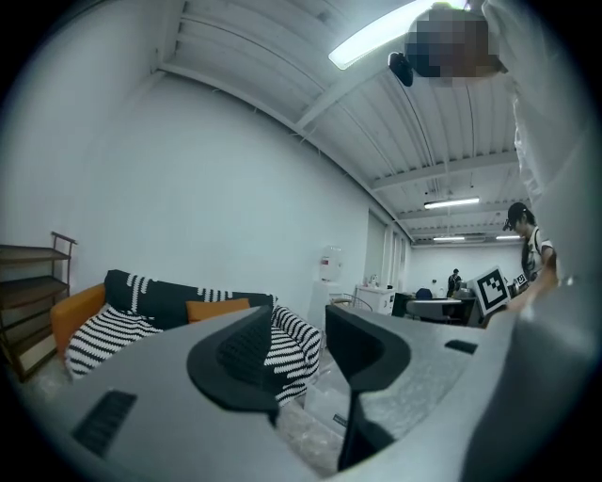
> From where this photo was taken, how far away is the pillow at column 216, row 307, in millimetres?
962 millimetres
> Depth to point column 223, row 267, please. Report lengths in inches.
47.2 inches
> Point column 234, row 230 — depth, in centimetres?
129.0 centimetres
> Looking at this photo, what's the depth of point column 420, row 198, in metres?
2.789 metres
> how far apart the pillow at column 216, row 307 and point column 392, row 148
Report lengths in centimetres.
299.1 centimetres
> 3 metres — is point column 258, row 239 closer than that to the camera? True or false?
True
